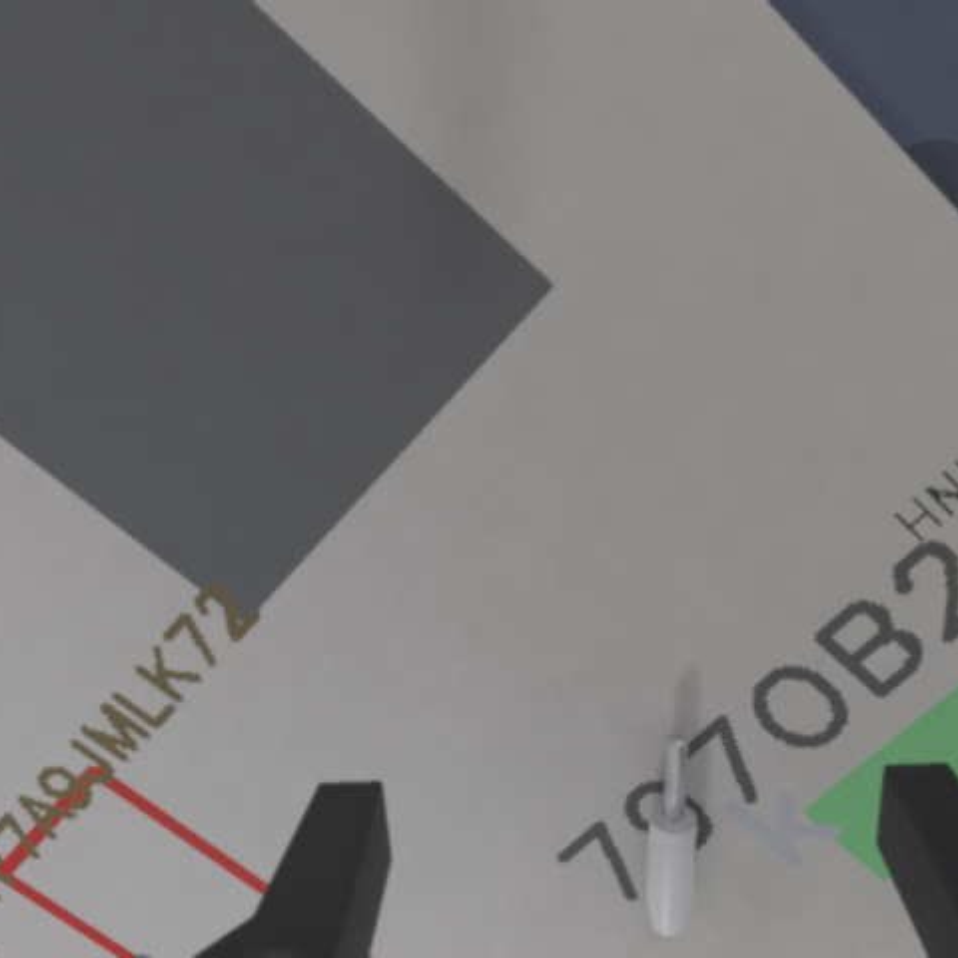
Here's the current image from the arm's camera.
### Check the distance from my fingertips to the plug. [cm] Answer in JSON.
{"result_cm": 4.2}

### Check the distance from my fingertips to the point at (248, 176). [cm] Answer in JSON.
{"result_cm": 11.2}

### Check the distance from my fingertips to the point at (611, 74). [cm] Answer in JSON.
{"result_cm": 10.8}

